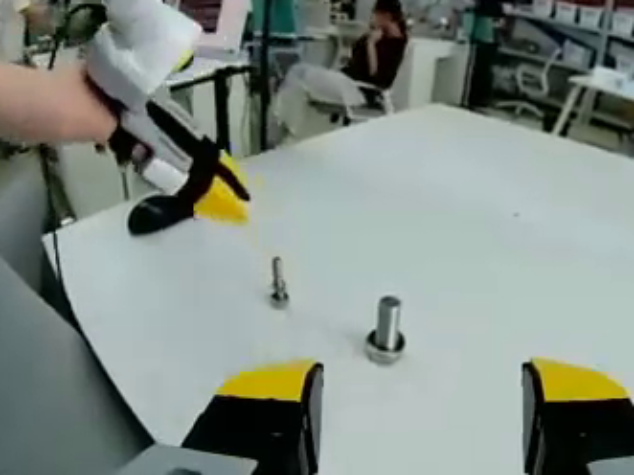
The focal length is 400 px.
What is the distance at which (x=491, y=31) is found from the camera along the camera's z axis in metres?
3.40

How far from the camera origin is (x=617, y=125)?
3398 millimetres

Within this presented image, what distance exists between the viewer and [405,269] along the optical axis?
1.560 ft

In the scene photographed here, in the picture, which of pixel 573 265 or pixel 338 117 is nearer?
pixel 573 265

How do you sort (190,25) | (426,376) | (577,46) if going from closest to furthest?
(190,25), (426,376), (577,46)

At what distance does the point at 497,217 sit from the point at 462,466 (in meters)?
0.42

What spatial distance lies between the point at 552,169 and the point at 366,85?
1.82 meters

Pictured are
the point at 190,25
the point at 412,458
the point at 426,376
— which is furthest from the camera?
the point at 426,376

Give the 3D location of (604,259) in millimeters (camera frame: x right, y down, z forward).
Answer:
(400, 43, 469)

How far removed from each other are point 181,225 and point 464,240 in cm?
40.0

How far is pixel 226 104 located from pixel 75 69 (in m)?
0.74

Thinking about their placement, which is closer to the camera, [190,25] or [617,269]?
[190,25]

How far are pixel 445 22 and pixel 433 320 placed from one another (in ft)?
15.90

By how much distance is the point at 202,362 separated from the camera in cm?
35.5

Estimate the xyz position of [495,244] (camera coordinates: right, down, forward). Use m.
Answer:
(0.243, 0.013, 0.518)

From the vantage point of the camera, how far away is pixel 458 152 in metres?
0.83

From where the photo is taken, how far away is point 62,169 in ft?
6.23

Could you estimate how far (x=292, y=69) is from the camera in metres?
2.52

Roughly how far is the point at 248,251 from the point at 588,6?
527.7 centimetres

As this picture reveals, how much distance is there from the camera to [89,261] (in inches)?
18.89

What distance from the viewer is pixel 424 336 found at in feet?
1.25

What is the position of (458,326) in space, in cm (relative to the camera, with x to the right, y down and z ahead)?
(14.1, 9.4, 39.0)

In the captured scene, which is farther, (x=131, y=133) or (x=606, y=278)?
(x=606, y=278)
